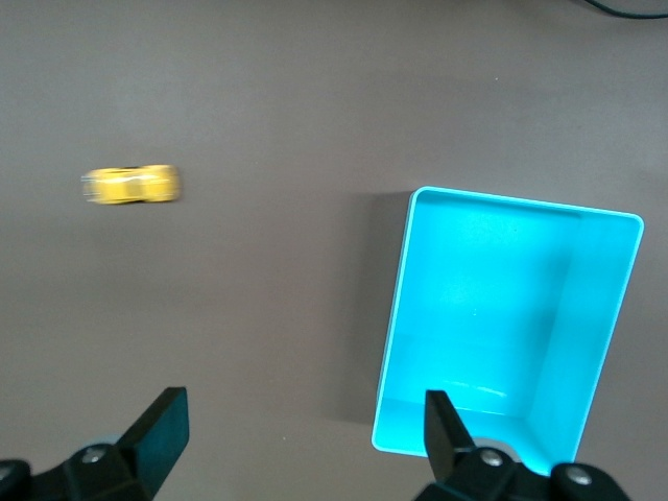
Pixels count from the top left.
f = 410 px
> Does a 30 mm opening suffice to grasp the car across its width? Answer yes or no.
no
